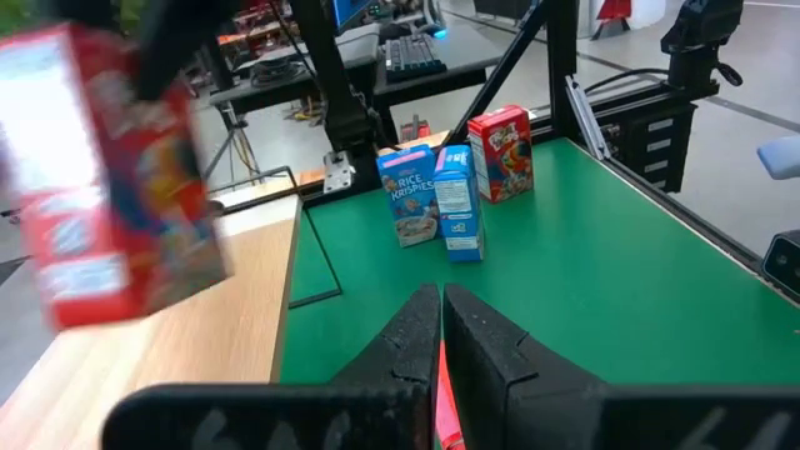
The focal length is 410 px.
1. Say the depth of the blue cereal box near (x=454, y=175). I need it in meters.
around 0.440 meters
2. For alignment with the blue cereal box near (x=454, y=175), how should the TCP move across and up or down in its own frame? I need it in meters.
0.044 meters to the right and 0.040 meters down
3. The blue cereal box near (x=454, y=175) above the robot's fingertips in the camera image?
yes
